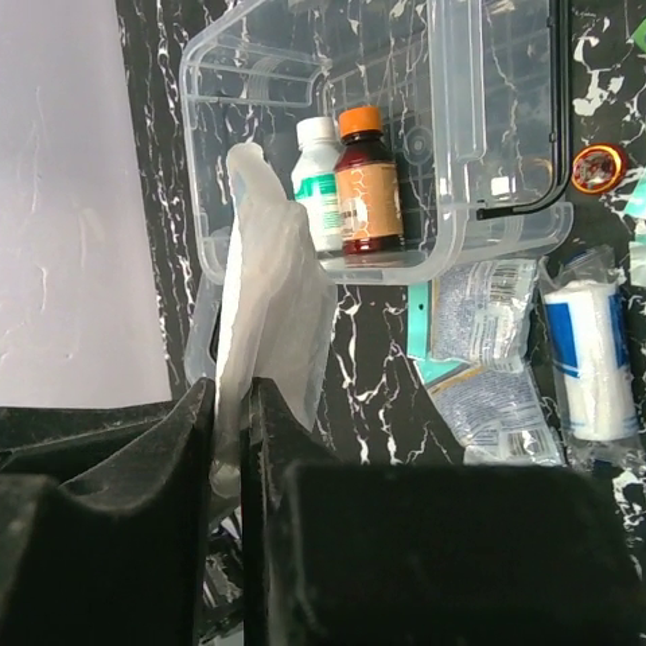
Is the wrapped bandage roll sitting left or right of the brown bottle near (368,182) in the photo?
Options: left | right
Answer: right
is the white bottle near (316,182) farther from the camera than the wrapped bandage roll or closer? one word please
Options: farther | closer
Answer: farther
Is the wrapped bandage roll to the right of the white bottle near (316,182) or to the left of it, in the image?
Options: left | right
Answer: right
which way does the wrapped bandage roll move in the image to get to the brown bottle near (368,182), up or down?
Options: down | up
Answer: up
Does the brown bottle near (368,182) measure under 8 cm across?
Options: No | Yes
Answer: Yes
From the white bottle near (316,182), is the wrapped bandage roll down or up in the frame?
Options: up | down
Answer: down
